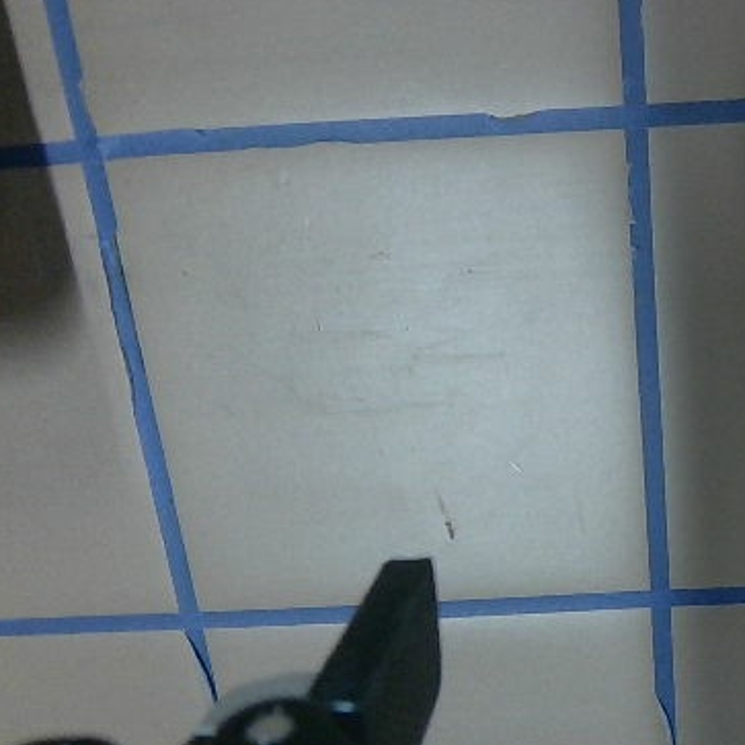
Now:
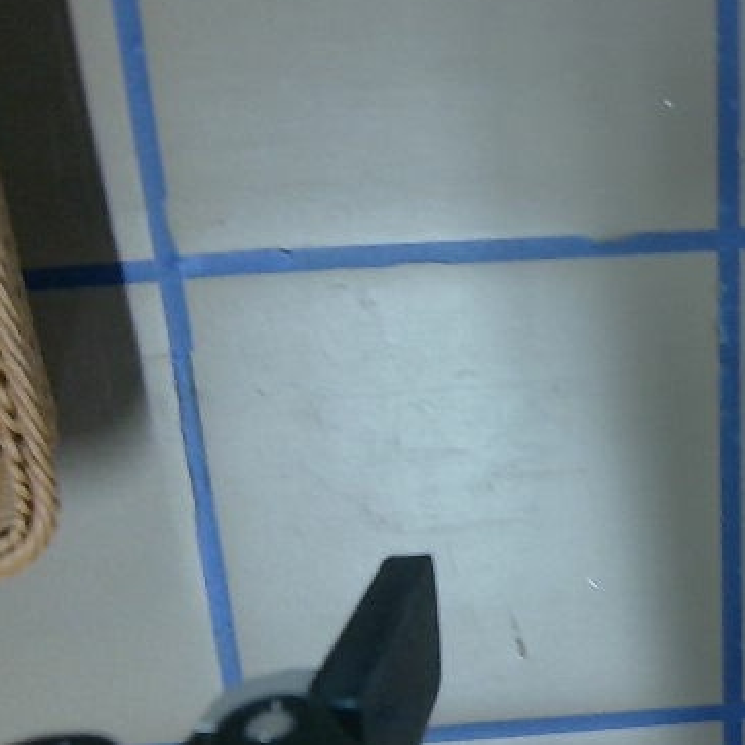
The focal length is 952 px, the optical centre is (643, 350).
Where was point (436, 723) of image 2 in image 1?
hidden
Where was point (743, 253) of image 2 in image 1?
[651, 131]
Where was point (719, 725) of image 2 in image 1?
[647, 612]
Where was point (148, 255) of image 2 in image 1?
[69, 137]
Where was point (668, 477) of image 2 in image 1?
[584, 360]
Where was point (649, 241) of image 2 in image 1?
[556, 119]
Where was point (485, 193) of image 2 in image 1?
[390, 72]
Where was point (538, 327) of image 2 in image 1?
[449, 208]
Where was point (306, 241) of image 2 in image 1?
[219, 122]
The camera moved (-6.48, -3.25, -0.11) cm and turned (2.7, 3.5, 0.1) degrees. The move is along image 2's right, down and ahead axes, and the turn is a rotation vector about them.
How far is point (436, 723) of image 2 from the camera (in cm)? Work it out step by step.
Match in image 1: hidden, so can't triangulate
Depth: about 44.8 cm
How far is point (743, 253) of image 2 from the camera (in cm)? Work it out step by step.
Match in image 1: (651, 131)
Lens distortion: small
Without the rotation = (651, 131) rotated by (-2.7, -3.5, -0.1) degrees = (593, 178)
Disparity in x = 593 - 743 = -150 px
Pixels from centre = 593 - 643 = -50 px
Depth = (focal length * move right - pixels from centre * move ahead) / disparity = (952 * (-6.48) - (-50) * (-0.11)) / (-150) = (-6168.96 - 5.5) / (-150) = -6174.46 / (-150) = 41.2 cm
